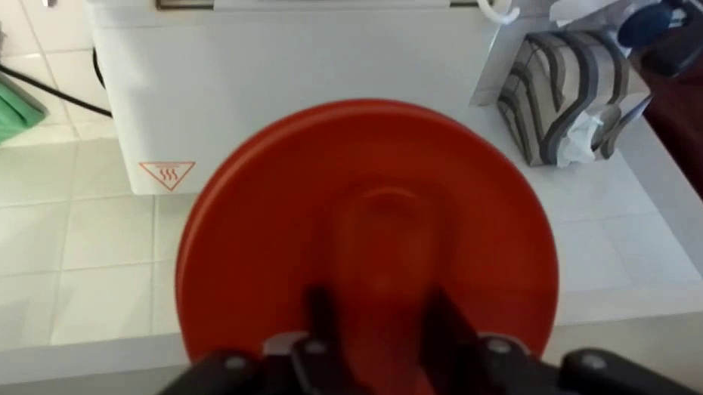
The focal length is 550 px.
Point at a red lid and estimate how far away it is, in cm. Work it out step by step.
Location: (368, 204)
Opposite edges: (202, 193), (551, 327)
Size in pixels = sqrt((551 - 202)^2 + (327 - 193)^2) = 374 px
Physical size: about 11.0 cm
Depth = focal length * physical size / size in pixels = 550 * 11.0 / 374 = 16.2 cm
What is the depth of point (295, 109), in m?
0.527
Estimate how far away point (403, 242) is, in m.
0.151
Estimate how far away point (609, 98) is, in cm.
66.0
